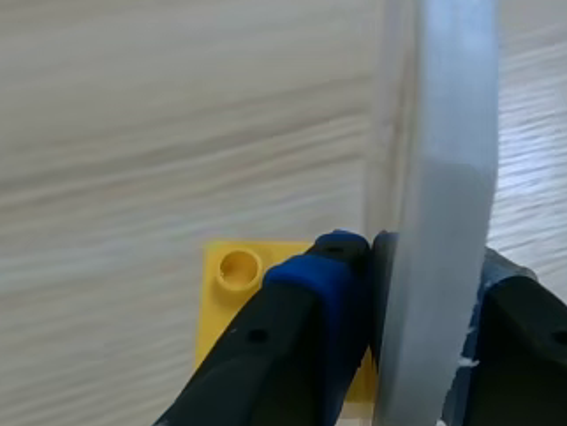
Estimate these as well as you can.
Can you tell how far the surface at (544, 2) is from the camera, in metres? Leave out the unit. 0.266
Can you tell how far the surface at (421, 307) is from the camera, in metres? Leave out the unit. 0.077
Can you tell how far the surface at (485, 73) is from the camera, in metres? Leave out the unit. 0.070
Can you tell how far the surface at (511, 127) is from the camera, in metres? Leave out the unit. 0.239
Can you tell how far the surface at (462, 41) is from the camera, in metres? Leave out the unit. 0.072
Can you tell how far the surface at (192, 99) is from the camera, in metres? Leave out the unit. 0.255
